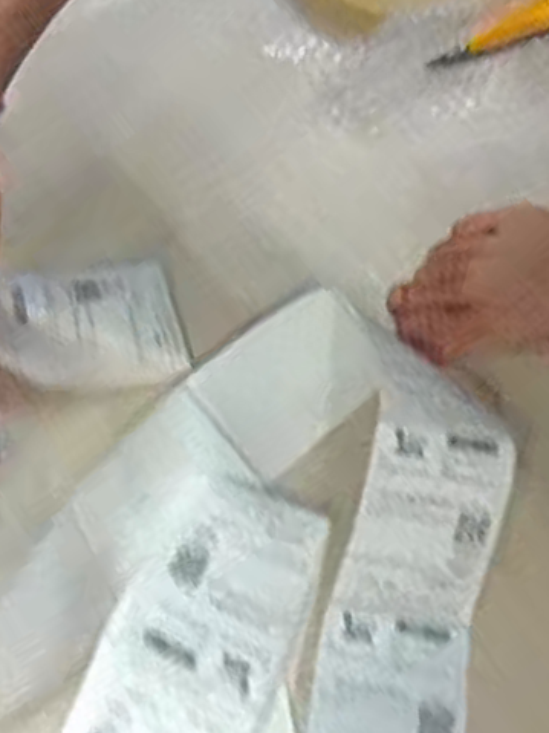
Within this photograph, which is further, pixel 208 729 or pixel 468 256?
pixel 468 256

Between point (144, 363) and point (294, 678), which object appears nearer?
point (294, 678)

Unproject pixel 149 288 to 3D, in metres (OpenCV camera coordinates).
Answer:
(-0.079, -0.049, 0.637)

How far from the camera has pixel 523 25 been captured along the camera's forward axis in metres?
0.702

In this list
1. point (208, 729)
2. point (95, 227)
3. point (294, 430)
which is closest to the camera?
point (208, 729)

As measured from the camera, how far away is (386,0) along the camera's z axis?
0.716 metres

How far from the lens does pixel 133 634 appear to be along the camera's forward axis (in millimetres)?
533

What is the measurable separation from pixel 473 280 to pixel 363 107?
161 millimetres

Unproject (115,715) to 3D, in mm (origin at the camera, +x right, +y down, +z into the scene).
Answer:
(-79, 168, 523)

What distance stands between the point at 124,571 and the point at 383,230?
285mm

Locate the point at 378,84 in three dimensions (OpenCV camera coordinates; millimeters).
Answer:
(74, -198, 707)

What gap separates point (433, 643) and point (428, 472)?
9.2cm

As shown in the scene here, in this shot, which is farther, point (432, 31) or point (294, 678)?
point (432, 31)

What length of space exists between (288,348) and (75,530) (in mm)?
151

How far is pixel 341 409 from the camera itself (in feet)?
1.970

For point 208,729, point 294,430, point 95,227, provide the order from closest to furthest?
point 208,729, point 294,430, point 95,227

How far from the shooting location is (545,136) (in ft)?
2.295

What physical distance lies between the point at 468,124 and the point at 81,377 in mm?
321

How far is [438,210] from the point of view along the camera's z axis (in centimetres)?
69.9

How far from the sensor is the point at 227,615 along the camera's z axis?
1.782 ft

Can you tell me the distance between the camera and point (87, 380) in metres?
0.607

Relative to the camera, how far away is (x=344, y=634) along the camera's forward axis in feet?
1.821

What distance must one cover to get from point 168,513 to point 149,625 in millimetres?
59
